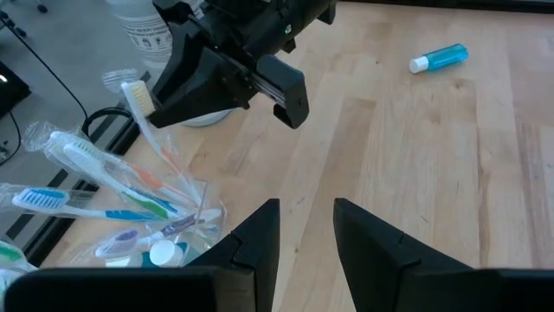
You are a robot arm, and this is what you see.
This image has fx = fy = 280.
What distance along the pointing axis separates the jaws from the toothbrush @ (45, 200)?
About 92 millimetres
How far sideways must you move the gripper to be aligned with the toothbrush @ (45, 200)?
190 millimetres to the left
